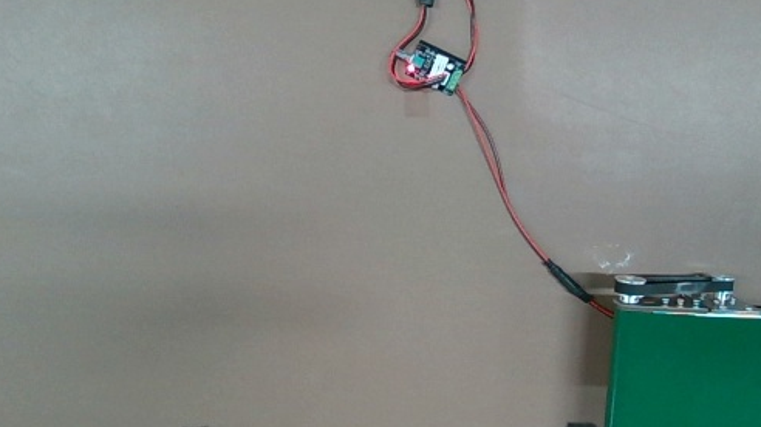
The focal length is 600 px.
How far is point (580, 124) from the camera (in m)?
0.581
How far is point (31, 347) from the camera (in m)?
0.592
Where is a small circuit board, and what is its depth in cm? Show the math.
Position in the image: (430, 62)
Opposite edges: (412, 56), (458, 79)
Size in the image = √((458 − 412)² + (79 − 56)²) = 51 px
True size ≈ 4.8 cm
Distance from the camera = focal length × true size ÷ size in the image = 600 × 4.8 ÷ 51 = 56.5 cm
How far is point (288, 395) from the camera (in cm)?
60.7
